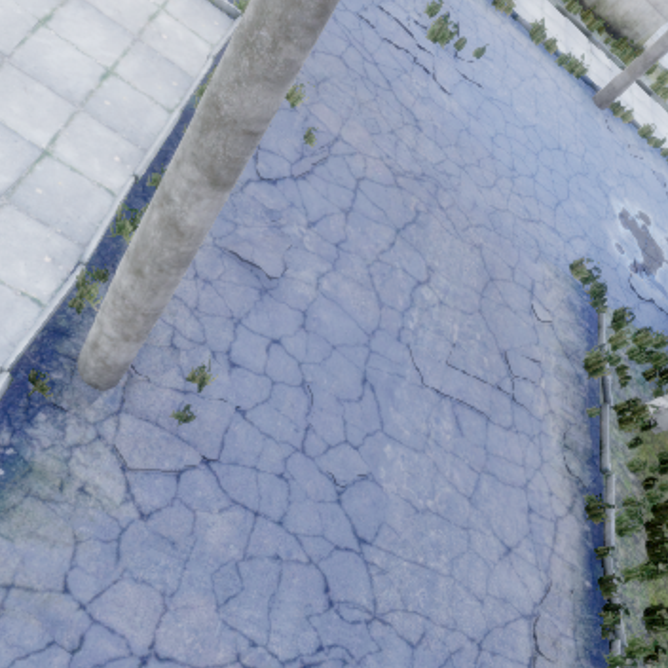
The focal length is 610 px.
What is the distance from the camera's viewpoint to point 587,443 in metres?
10.9

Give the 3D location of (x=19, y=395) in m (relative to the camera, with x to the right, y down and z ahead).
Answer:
(-3.18, 0.64, 5.86)

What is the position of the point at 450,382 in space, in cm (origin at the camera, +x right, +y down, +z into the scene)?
(179, 83, 969)

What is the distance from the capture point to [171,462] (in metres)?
6.33

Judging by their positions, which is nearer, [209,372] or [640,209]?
[209,372]

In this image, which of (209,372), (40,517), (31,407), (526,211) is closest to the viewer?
(40,517)

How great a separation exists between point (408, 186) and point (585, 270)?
445 centimetres

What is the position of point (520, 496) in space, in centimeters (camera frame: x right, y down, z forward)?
(285, 255, 934)

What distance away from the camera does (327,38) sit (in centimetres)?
1281

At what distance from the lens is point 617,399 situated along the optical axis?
1233cm

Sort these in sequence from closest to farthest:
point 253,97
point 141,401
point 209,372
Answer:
1. point 253,97
2. point 141,401
3. point 209,372

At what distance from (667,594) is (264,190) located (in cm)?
934

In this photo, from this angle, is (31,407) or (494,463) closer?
(31,407)

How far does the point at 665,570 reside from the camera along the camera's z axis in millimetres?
10462

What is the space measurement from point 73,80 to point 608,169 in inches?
556

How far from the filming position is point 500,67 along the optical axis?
55.5 ft

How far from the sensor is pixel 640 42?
77.6 ft

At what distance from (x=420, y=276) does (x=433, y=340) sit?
126cm

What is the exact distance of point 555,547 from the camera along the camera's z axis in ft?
30.1

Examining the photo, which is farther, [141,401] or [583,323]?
[583,323]

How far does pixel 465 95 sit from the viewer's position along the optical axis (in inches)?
592

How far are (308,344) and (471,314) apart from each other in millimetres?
3745

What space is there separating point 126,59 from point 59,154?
2329 mm
